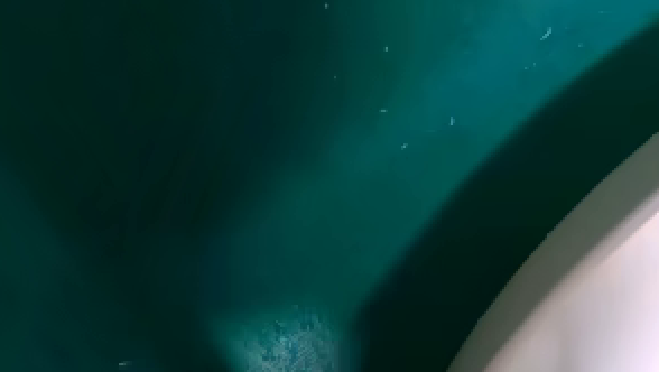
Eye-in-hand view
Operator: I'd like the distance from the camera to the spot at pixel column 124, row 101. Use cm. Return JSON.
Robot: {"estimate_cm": 7.8}
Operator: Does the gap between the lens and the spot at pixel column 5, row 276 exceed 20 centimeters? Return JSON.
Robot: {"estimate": false}
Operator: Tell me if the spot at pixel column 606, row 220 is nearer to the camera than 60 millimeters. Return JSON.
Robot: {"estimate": false}
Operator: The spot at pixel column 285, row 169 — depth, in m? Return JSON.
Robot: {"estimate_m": 0.082}
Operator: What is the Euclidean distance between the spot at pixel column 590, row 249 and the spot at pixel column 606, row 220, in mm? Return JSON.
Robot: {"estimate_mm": 4}
